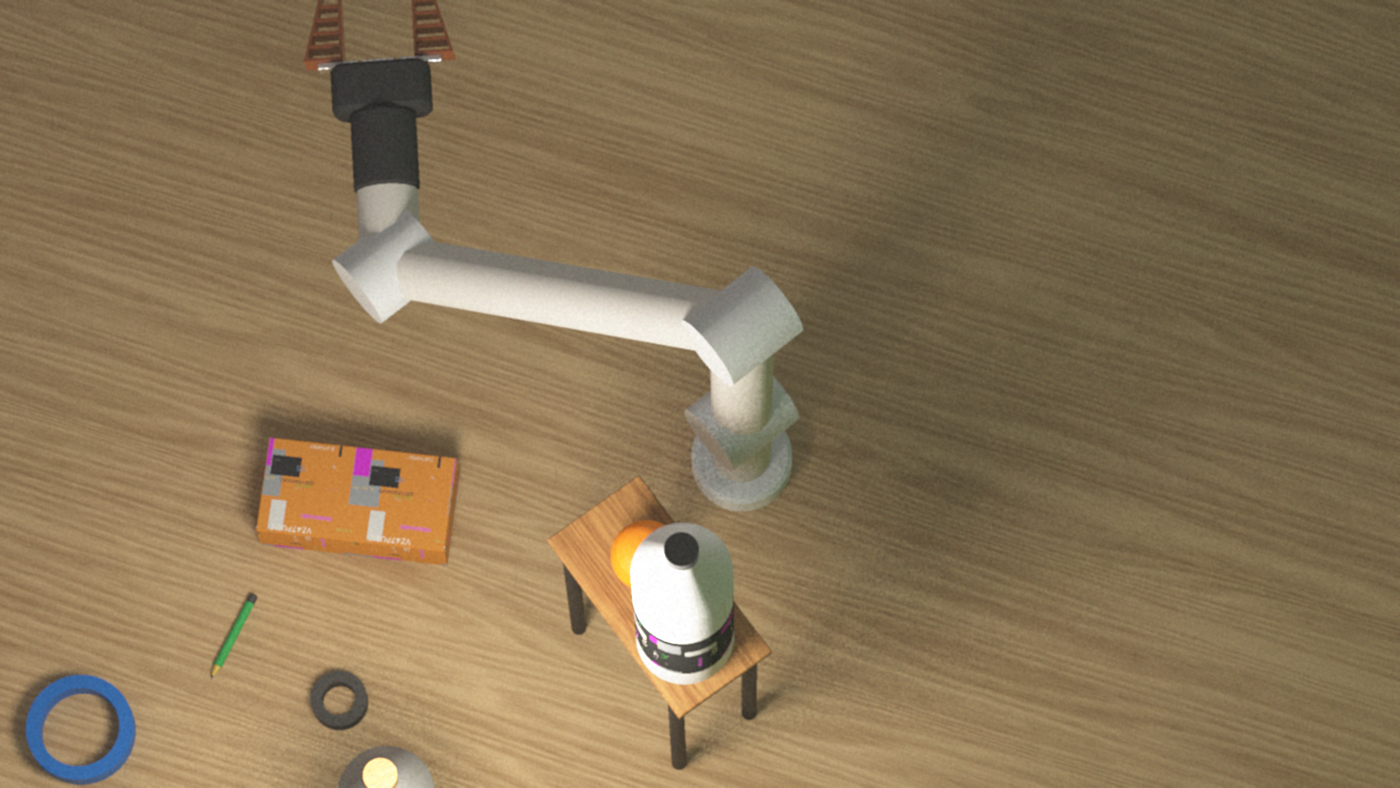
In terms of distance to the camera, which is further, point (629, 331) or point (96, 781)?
point (96, 781)

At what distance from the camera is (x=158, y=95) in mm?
5136

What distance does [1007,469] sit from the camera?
5.02m

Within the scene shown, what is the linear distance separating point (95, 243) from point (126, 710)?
477mm

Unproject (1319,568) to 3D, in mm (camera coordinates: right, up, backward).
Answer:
(595, -167, -4991)

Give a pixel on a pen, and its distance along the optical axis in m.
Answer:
[234,633], 4.973 m

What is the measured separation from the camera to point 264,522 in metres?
4.96

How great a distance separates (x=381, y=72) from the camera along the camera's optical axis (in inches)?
188.01

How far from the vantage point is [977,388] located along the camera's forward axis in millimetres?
5044

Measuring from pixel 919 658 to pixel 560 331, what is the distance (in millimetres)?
476

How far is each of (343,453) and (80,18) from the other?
542mm

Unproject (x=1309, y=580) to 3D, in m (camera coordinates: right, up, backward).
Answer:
(0.585, -0.179, -4.988)

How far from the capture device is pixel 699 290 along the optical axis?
4.60m

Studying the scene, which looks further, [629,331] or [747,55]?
[747,55]

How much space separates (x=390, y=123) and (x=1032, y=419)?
0.72 m

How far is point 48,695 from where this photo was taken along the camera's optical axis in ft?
16.21

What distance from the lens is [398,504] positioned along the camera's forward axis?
495.9cm

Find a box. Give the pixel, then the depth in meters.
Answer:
(358, 501), 4.960 meters
